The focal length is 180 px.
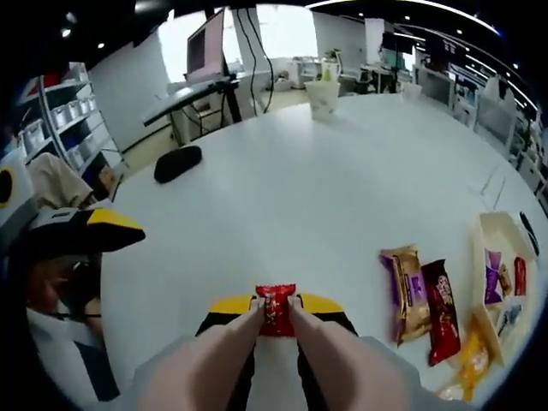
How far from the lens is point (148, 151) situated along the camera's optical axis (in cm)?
254.6

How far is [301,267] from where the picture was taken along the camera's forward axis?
149 mm

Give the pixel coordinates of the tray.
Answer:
(492, 236)

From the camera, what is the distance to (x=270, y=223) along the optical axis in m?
0.185

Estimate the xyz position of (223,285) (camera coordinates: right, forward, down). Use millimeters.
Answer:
(-47, 145, 65)

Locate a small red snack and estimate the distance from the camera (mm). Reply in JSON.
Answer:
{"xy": [276, 308], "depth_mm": 121}

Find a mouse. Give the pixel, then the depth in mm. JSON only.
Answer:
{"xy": [178, 163], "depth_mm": 272}

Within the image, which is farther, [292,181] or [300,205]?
[292,181]

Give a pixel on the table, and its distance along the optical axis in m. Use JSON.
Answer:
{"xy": [282, 171], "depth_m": 0.238}

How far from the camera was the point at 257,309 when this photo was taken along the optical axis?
87mm

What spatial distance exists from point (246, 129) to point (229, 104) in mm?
349

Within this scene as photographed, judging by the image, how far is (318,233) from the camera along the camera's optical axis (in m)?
0.169

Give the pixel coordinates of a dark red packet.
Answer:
[438,308]

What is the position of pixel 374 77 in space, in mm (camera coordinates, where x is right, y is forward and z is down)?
(1778, 2264, -2452)

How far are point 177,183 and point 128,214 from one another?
108 millimetres

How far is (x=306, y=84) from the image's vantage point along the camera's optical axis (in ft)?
1.006

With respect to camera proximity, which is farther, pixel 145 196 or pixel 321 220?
pixel 145 196

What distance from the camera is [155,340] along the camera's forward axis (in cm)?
10.8

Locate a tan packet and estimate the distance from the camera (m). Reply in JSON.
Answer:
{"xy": [405, 291], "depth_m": 0.103}

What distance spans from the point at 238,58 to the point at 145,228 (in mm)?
4661

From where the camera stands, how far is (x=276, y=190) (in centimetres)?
21.6

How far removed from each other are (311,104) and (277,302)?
371 millimetres

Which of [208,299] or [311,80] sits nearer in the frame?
[208,299]
